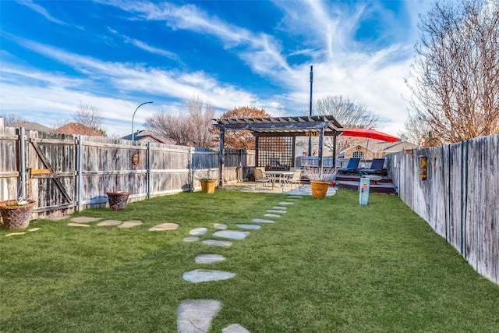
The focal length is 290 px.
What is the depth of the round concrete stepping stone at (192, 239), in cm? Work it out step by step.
Opposite edges: (183, 240), (199, 238)
Actual size: about 23.3 cm
Apparent size = sqrt((199 - 183)^2 + (240 - 238)^2) = 16 px
Distance = focal length * actual size / apparent size = 290 * 23.3 / 16 = 422.3 cm
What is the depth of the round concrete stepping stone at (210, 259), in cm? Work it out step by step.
Opposite edges: (194, 259), (225, 259)
Actual size: about 34.6 cm
Apparent size = 225 - 194 = 31 px
Distance = focal length * actual size / apparent size = 290 * 34.6 / 31 = 323.7 cm
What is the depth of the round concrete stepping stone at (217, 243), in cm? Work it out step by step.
Opposite edges: (202, 241), (231, 244)
Actual size: about 39.8 cm
Apparent size = sqrt((231 - 202)^2 + (244 - 241)^2) = 29 px
Distance = focal length * actual size / apparent size = 290 * 39.8 / 29 = 398.0 cm
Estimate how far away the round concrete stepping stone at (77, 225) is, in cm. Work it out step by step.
Opposite edges: (67, 224), (90, 226)
Actual size: about 38.7 cm
Apparent size = sqrt((90 - 67)^2 + (226 - 224)^2) = 23 px
Distance = focal length * actual size / apparent size = 290 * 38.7 / 23 = 488.0 cm
